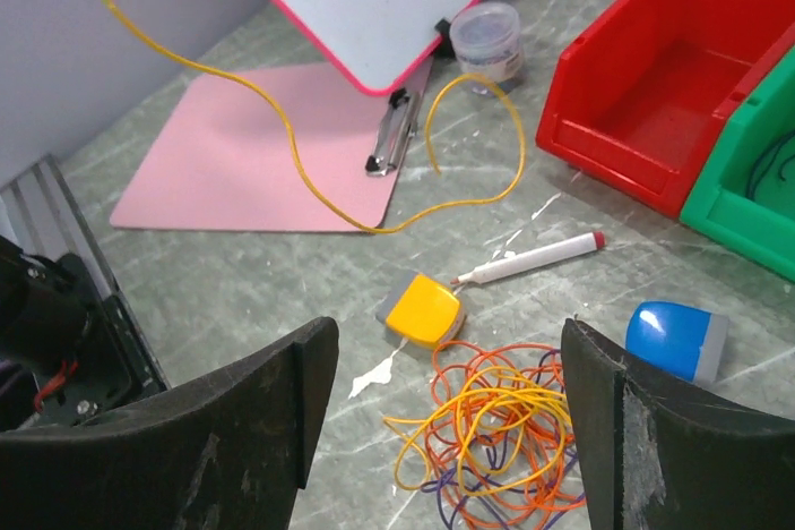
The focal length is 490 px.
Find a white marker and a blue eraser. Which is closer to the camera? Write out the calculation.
White marker: pixel (582, 244), depth ~ 34.1 cm
Blue eraser: pixel (675, 334), depth ~ 28.3 cm
Comparison: 28.3 < 34.1
Closer: blue eraser
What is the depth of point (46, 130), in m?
0.571
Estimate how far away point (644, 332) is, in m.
0.289
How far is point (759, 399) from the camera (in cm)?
27.6
